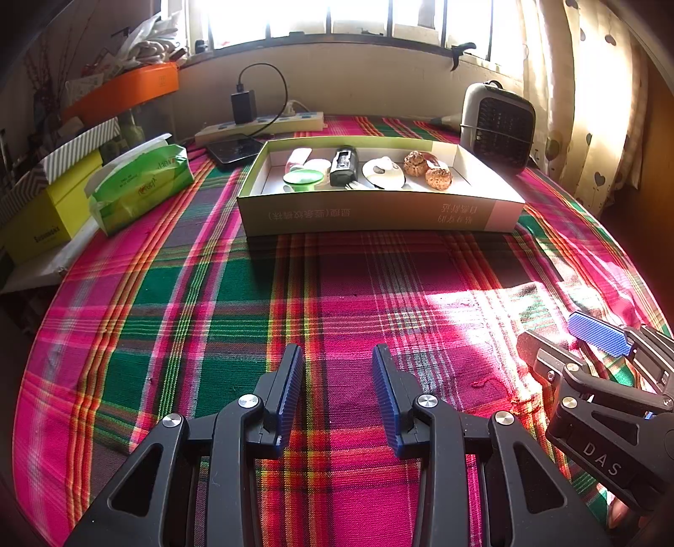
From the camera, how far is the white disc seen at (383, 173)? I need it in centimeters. Roughly 23.3 centimeters from the viewpoint.
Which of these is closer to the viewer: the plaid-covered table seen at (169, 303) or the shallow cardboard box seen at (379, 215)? The nearer one is the plaid-covered table.
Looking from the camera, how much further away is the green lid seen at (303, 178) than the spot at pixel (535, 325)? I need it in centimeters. Around 5.5 centimeters, I think.
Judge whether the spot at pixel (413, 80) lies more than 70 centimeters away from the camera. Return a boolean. False
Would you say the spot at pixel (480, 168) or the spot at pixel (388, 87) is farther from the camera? The farther one is the spot at pixel (388, 87).
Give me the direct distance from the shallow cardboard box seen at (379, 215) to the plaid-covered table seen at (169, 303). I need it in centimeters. Just about 16.3 centimeters.
